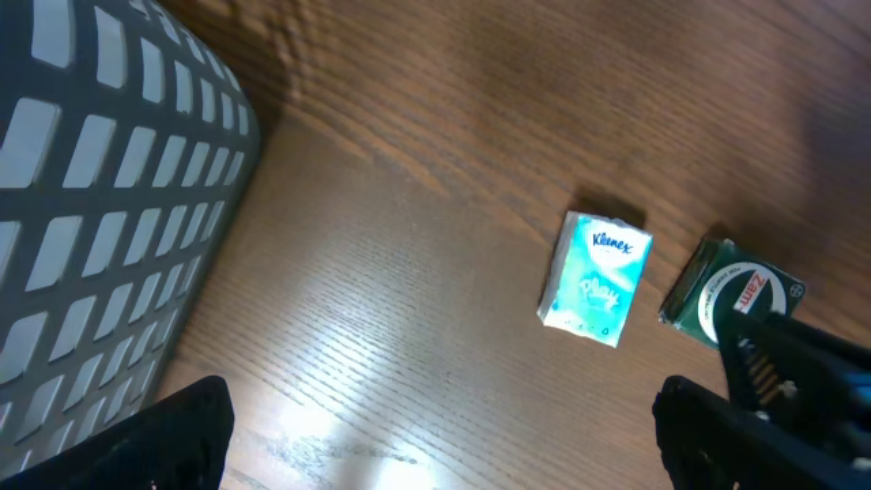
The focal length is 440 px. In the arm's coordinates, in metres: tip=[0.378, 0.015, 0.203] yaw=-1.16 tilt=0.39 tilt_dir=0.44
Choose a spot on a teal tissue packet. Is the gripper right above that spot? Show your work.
Teal tissue packet: pixel (603, 247)
Going straight down, the gripper lands at: (440, 273)
Gap right in the picture ≈ 0.100 m
Gap up in the picture ≈ 0.023 m
Picture right, in the arm's axes = (cos(yaw), sin(yaw)) = (cos(-1.16), sin(-1.16)) = (0.399, -0.917)
Picture up, in the arm's axes = (-sin(yaw), cos(yaw)) = (0.917, 0.399)
Move = gap right · picture right + gap up · picture up = 0.100 · (0.399, -0.917) + 0.023 · (0.917, 0.399) = (0.061, -0.083) m
Goal = tip + move = (0.378, 0.015) + (0.061, -0.083) = (0.439, -0.068) m
Length of the move = √(0.061² + (-0.083)²) = 0.103 m
Lined up (within 0.02 m)? 0.103 ≥ 0.02, so no
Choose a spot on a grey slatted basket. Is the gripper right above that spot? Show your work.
Grey slatted basket: pixel (131, 136)
Going straight down, the gripper lands at: (440, 273)
Gap right in the picture ≈ -0.110 m
Gap up in the picture ≈ 0.066 m
Picture right, in the arm's axes = (cos(yaw), sin(yaw)) = (cos(-1.16), sin(-1.16)) = (0.399, -0.917)
Picture up, in the arm's axes = (-sin(yaw), cos(yaw)) = (0.917, 0.399)
Move = gap right · picture right + gap up · picture up = -0.110 · (0.399, -0.917) + 0.066 · (0.917, 0.399) = (0.017, 0.127) m
Goal = tip + move = (0.378, 0.015) + (0.017, 0.127) = (0.395, 0.142) m
Length of the move = √(0.017² + 0.127²) = 0.128 m
Lined up (within 0.02 m)? 0.128 ≥ 0.02, so no
